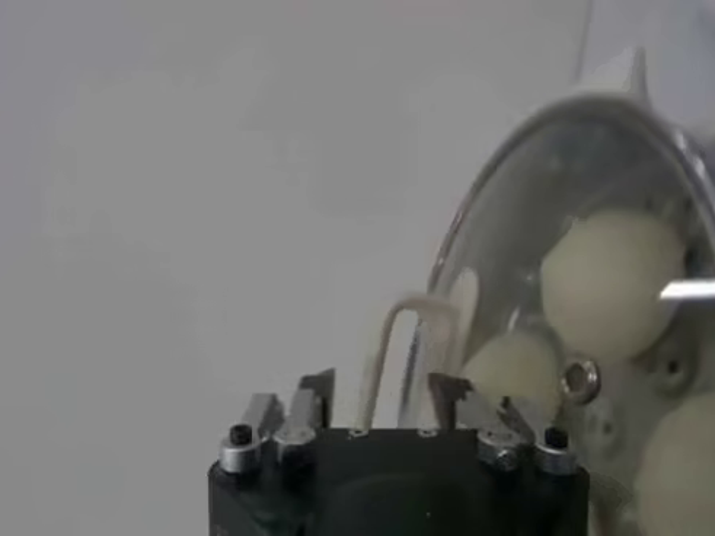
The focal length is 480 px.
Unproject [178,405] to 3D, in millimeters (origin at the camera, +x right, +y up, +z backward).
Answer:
(-202, -155, -538)

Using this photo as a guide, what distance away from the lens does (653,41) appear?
553mm

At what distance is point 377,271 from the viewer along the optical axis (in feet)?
1.96

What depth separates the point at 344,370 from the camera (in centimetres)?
57.9

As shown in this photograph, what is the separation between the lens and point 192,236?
55.2cm

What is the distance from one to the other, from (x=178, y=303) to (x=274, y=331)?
113 millimetres

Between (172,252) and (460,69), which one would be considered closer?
(172,252)

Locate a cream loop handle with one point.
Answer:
[393,343]

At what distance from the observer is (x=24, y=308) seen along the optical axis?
1.684ft

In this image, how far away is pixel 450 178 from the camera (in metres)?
0.63

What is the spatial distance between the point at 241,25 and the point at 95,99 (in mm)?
191

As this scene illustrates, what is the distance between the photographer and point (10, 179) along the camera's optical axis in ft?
1.70

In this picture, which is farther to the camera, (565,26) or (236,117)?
(565,26)

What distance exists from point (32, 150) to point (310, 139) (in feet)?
1.01

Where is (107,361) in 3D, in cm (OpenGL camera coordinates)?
(-27.7, -10.4, -52.7)

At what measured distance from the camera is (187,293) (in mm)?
547

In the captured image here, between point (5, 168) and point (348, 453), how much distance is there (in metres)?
0.55

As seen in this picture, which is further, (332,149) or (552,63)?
(552,63)
